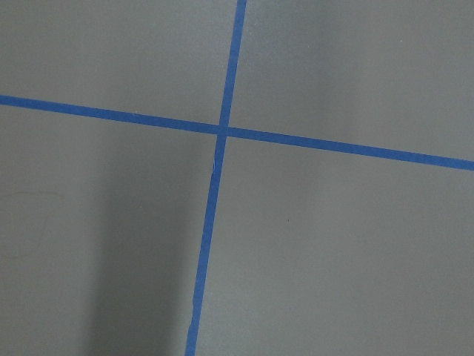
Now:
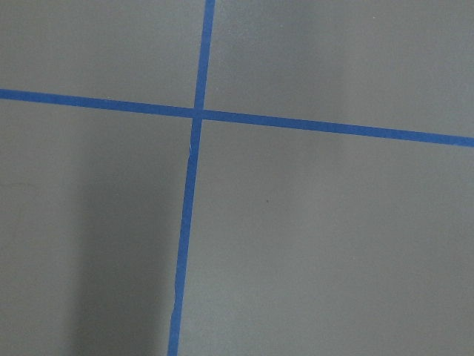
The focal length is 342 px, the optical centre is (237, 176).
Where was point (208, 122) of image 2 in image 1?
[232, 139]
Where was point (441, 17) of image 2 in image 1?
[467, 42]
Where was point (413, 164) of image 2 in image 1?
[432, 188]
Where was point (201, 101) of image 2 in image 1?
[226, 118]
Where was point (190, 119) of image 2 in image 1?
[215, 136]
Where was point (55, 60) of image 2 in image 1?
[87, 73]
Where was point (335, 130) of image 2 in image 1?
[356, 151]
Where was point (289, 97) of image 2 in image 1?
[313, 117]
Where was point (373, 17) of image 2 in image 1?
[399, 41]
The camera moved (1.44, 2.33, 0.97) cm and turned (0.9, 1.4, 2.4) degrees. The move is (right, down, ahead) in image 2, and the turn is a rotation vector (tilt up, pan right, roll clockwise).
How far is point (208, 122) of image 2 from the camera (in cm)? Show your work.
In image 1: (232, 139)
Lens distortion: small
Without the rotation = (232, 139) rotated by (-0.9, -1.4, -2.4) degrees = (222, 145)
Disparity in y = 145 − 122 = 23 px
Pixels from centre = 145 − 176 = -31 px
Depth = (focal length × move down − pixels from centre × move ahead) ÷ disparity = (342 × 2.33 − (-31) × 0.97) ÷ 23 = (796.86 − (-30.07)) ÷ 23 = 826.93 ÷ 23 = 36.0 cm
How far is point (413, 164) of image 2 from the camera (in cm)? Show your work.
In image 1: (432, 188)
Lens distortion: small
Without the rotation = (432, 188) rotated by (-0.9, -1.4, -2.4) degrees = (422, 185)
Disparity in y = 185 − 164 = 21 px
Pixels from centre = 185 − 176 = 9 px
Depth = (focal length × move down − pixels from centre × move ahead) ÷ disparity = (342 × 2.33 − 9 × 0.97) ÷ 21 = (796.86 − 8.73) ÷ 21 = 788.13 ÷ 21 = 37.5 cm
